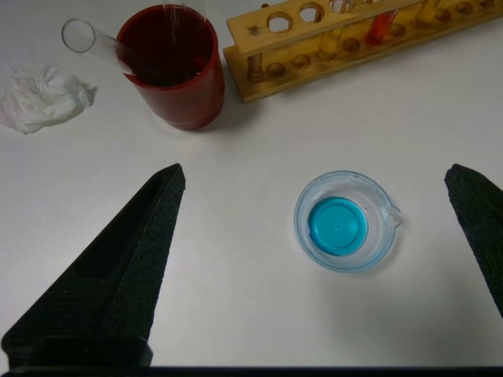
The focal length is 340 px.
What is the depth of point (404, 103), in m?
0.371
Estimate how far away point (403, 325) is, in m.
0.309
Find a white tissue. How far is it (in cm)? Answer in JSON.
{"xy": [46, 97], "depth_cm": 33.7}
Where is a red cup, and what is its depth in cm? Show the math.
Pixel: (181, 92)
Edge pixels: (126, 77), (219, 58)
Size in the image = sqrt((219 - 126)**2 + (77 - 58)**2) = 95 px
Actual size ~ 7.5 cm
Depth = focal length * actual size / size in the image = 340 * 7.5 / 95 = 26.8 cm
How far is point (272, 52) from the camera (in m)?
0.362
